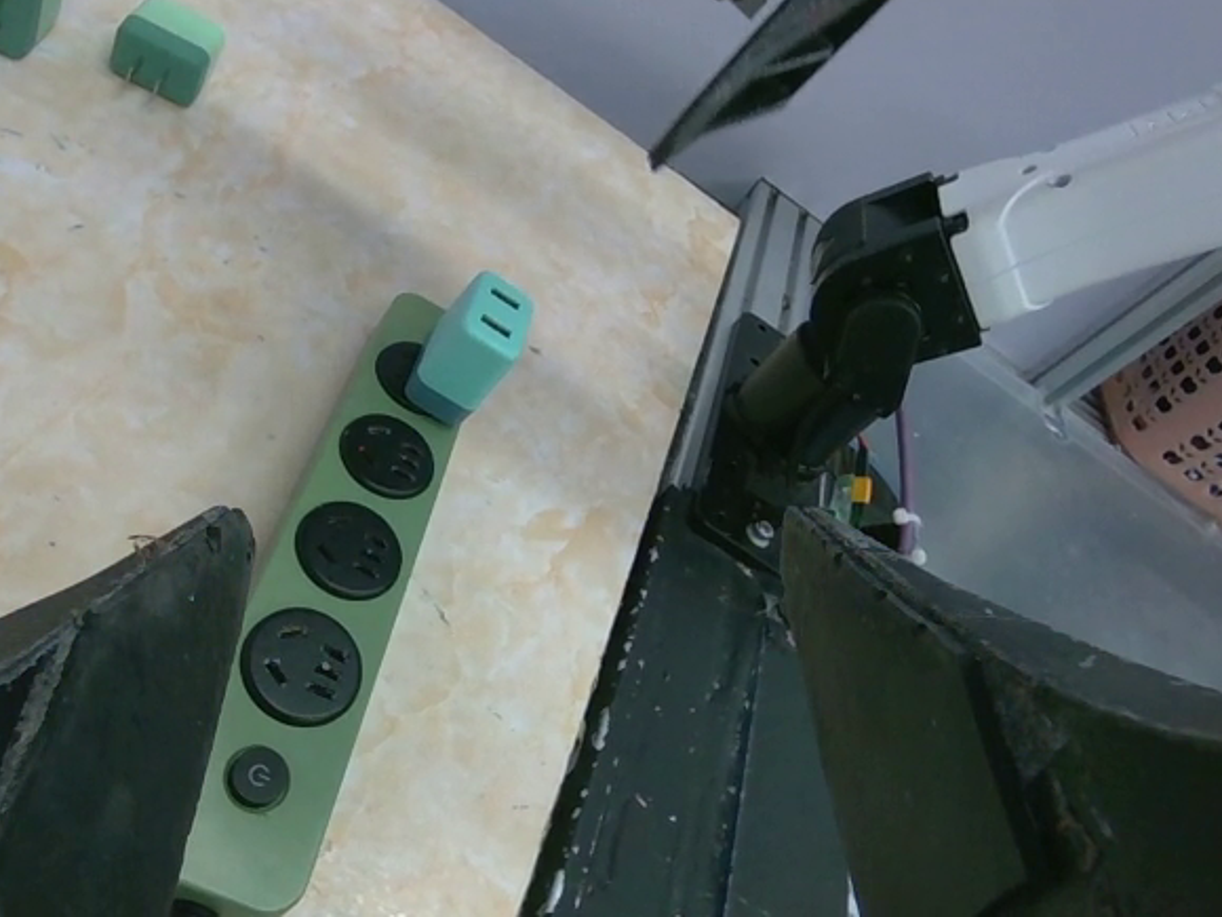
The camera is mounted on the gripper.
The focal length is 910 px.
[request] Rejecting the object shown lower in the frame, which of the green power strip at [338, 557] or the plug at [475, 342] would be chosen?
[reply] the plug
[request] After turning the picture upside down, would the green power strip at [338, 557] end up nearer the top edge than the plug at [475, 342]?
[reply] yes
